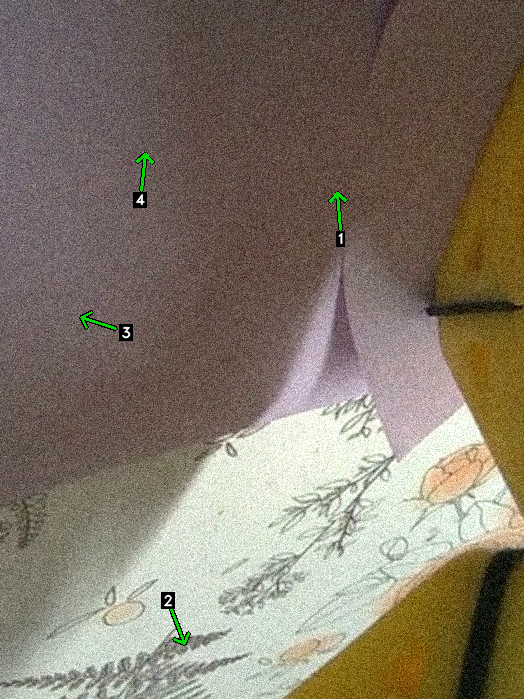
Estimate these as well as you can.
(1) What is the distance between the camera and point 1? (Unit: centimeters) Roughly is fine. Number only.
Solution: 8
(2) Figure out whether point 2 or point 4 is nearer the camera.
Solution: point 4
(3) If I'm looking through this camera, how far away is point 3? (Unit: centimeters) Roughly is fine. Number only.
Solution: 7
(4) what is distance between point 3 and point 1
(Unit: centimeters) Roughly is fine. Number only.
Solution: 3
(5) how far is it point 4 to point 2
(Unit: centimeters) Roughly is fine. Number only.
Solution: 12
